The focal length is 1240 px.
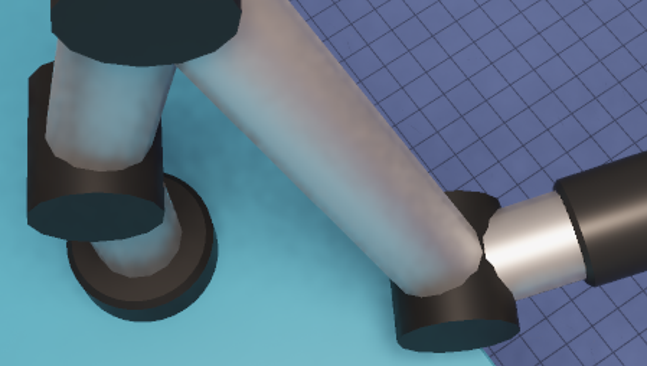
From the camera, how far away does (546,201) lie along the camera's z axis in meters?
0.687

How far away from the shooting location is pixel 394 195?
23.13 inches

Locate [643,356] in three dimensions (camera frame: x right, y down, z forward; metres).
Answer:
(0.390, 0.212, 1.537)

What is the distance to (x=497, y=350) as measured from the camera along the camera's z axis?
154.6 cm

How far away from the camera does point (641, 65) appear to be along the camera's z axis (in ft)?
5.529

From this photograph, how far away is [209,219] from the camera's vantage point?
748mm

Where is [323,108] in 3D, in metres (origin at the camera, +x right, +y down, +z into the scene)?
(0.000, -0.031, 0.524)

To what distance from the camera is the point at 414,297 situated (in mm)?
675

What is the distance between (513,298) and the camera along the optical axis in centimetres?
68.6

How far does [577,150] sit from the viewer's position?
64.65 inches

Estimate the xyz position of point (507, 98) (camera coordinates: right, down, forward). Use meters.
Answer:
(0.247, -0.113, 1.673)

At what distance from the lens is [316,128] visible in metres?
0.528
